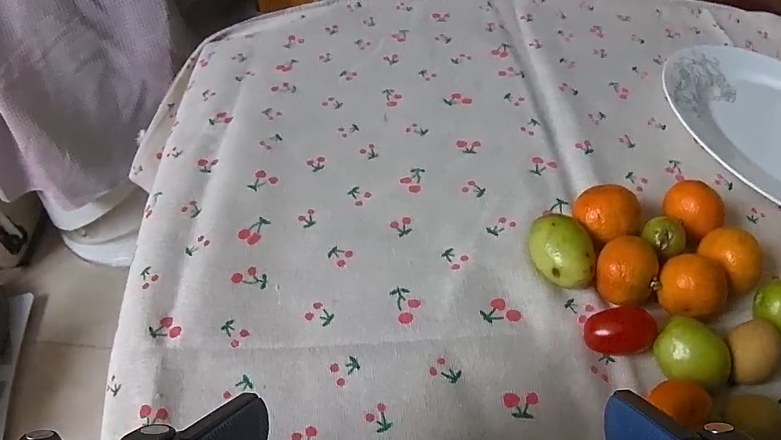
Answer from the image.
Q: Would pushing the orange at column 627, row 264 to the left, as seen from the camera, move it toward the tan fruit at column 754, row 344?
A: no
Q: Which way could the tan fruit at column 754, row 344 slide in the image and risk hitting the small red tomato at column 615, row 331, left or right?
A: left
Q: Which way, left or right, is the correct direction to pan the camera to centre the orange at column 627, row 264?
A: right
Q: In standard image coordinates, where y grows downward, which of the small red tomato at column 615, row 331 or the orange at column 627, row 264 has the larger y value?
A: the small red tomato
